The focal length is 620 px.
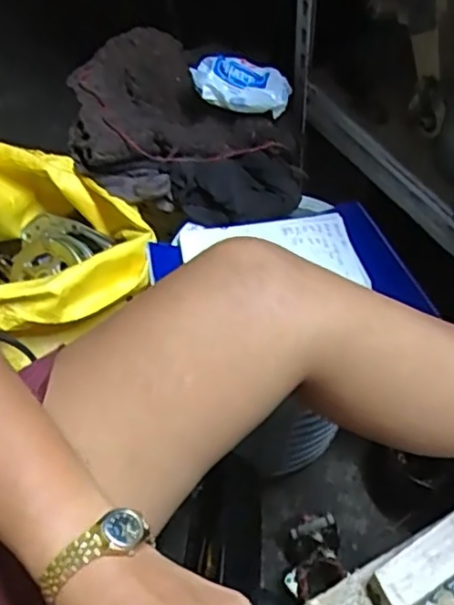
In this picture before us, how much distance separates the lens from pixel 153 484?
1.412 feet

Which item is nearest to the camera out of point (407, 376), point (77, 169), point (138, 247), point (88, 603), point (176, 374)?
point (88, 603)

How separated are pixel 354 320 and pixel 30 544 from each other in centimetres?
25.4

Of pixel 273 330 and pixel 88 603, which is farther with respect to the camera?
pixel 273 330

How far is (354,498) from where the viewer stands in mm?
968

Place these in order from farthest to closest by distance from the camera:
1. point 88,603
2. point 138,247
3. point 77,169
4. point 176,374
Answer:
point 77,169, point 138,247, point 176,374, point 88,603

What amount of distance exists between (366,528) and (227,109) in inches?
25.41

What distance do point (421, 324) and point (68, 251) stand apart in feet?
1.510

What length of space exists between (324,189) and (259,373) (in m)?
0.451

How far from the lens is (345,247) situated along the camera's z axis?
0.774m

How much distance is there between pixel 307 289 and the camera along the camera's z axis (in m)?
0.440

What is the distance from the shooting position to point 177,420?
41.7cm

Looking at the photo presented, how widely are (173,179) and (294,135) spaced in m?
0.180

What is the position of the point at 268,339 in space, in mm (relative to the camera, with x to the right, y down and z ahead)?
(28, 25, 425)

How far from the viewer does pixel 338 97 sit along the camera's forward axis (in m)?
0.807

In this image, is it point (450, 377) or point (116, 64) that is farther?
point (116, 64)

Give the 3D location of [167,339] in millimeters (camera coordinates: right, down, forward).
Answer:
(-40, 24, 419)

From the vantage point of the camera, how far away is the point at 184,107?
82.4 centimetres

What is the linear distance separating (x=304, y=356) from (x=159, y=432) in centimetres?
11.1

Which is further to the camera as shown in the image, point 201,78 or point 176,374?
point 201,78

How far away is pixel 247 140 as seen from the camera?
0.799 meters

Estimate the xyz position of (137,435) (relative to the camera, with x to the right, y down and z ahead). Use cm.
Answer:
(-5.9, 8.8, 42.0)

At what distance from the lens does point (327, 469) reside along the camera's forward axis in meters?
0.995
